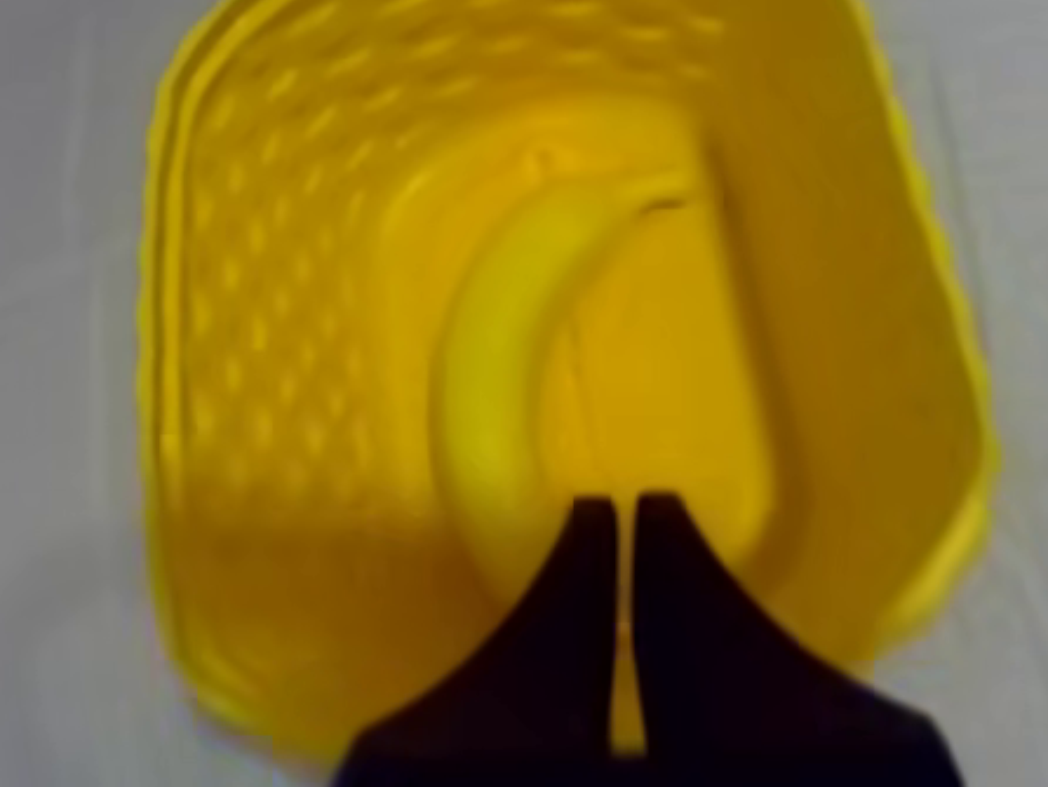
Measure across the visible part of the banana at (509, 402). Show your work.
Actual size ~ 12.8 cm
Opposite edges: (459, 530), (599, 181)
Apparent size = sqrt((599 - 459)**2 + (530 - 181)**2) = 376 px
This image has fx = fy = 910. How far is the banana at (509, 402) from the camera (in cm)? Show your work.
Distance from the camera = focal length * actual size / apparent size = 910 * 12.8 / 376 = 31.0 cm
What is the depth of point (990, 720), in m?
0.25
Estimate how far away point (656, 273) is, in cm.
30.6
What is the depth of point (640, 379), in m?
0.30
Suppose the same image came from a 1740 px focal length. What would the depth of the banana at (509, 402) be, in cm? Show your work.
Distance from the camera = focal length * actual size / apparent size = 1740 * 12.8 / 376 = 59.2 cm
